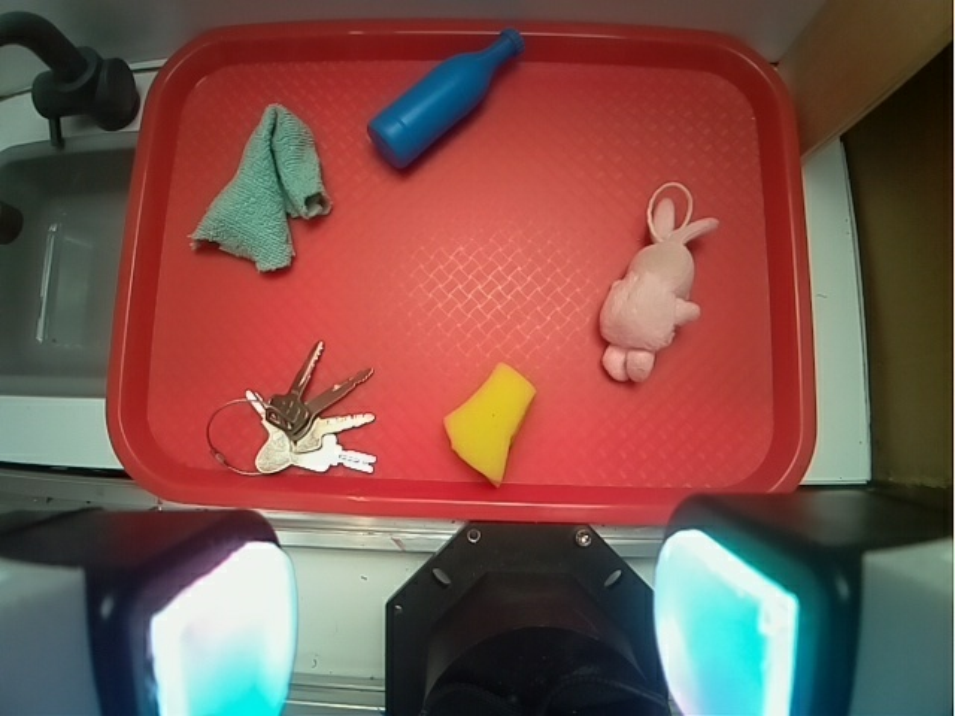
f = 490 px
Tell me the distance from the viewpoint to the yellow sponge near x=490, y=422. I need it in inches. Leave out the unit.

11.2

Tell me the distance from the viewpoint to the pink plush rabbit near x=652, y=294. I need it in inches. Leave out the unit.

11.0

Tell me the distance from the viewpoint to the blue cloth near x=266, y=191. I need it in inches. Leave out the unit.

12.0

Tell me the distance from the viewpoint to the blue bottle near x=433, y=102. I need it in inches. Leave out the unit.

11.7

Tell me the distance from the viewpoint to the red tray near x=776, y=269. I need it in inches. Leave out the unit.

11.9

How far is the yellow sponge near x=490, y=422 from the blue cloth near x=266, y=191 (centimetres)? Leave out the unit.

19.9

